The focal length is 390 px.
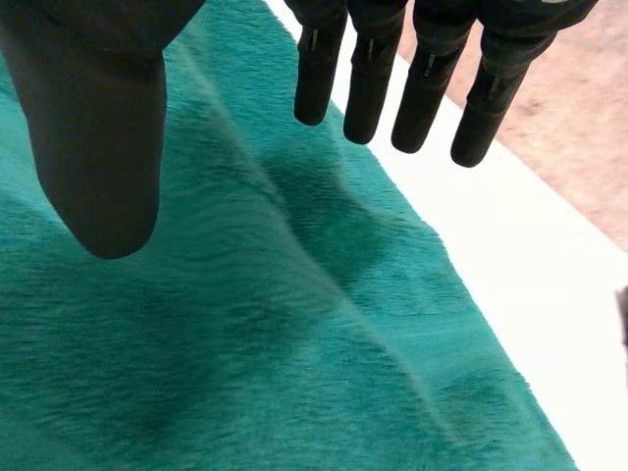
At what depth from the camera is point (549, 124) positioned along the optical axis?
61.0 cm

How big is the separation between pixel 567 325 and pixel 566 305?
31 millimetres

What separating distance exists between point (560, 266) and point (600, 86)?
0.353m

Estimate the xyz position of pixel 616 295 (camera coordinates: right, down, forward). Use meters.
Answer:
(0.329, 0.068, 0.411)

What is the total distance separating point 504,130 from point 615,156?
0.161m

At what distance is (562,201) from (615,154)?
0.097 m

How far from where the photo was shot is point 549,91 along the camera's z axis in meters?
0.597

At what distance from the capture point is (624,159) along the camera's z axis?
22.62 inches

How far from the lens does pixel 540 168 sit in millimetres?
635

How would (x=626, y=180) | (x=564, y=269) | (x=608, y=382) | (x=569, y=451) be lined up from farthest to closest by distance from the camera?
(x=626, y=180)
(x=564, y=269)
(x=608, y=382)
(x=569, y=451)

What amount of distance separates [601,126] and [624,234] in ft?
0.580

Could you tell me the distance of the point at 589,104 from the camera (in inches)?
22.69

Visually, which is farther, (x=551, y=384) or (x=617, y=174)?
(x=617, y=174)

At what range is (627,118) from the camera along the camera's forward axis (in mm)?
558

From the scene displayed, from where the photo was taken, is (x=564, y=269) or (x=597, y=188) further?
(x=597, y=188)

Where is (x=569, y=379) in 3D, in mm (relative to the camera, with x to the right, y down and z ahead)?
(169, 96, 250)

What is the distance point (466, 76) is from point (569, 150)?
20.2 cm

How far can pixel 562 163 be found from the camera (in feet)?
2.023

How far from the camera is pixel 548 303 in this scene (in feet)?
1.019

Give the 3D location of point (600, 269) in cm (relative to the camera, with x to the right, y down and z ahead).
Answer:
(34.2, 4.4, 45.3)

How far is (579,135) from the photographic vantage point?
594mm

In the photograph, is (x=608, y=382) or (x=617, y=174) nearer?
(x=608, y=382)

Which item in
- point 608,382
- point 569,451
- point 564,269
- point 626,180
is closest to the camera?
point 569,451
